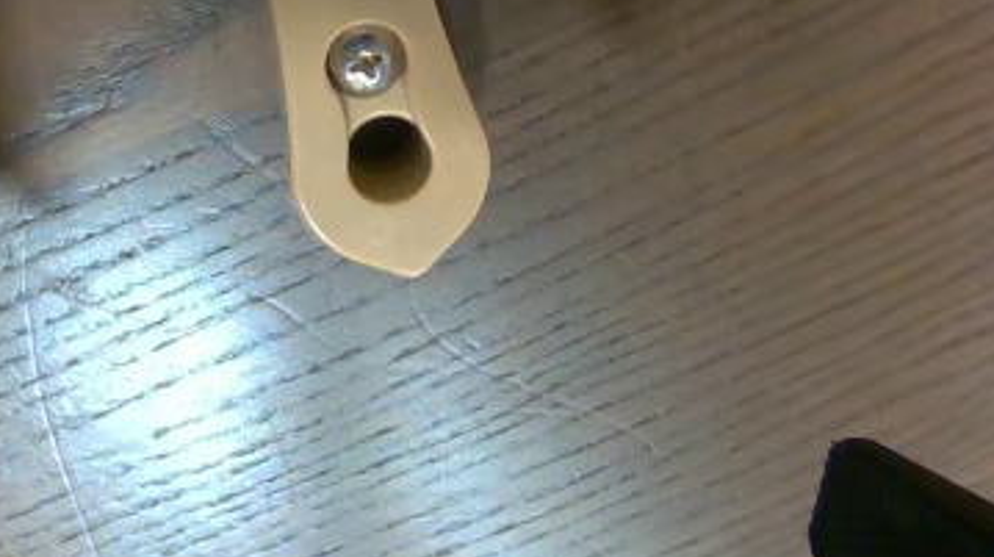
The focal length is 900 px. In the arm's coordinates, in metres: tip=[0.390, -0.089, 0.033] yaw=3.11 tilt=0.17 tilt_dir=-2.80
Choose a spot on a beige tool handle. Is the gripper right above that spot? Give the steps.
Beige tool handle: at (391, 162)
Spot straight below the gripper: (333, 312)
Error right in the picture ~ 0.006 m
Error up in the picture ~ 0.028 m
Picture right, in the arm's axes = (cos(yaw), sin(yaw)) = (cos(3.11), sin(3.11)) = (-1.000, 0.032)
Picture up, in the arm's axes = (-sin(yaw), cos(yaw)) = (-0.032, -1.000)
Move = error right * picture right + error up * picture up = 0.006 * (-1.000, 0.032) + 0.028 * (-0.032, -1.000) = (-0.007, -0.028) m
Goal = tip + move = (0.390, -0.089) + (-0.007, -0.028) = (0.383, -0.117) m
Distance to move = sqrt((-0.007)**2 + (-0.028)**2) = 0.029 m
Lined up (within 0.02 m)? 0.029 >= 0.02, so no
